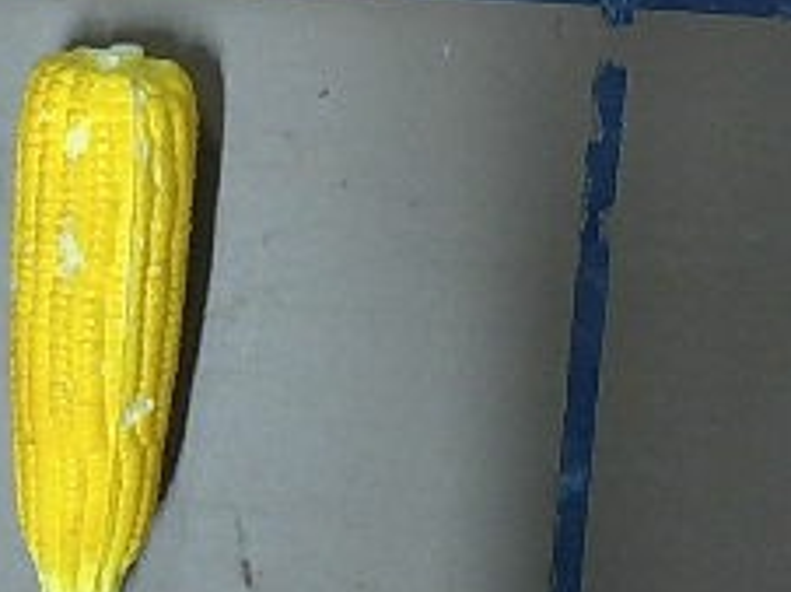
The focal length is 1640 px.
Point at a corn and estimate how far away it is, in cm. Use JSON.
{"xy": [103, 338], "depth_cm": 44.9}
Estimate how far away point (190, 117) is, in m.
0.46
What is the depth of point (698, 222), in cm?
49.0
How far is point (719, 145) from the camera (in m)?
0.49
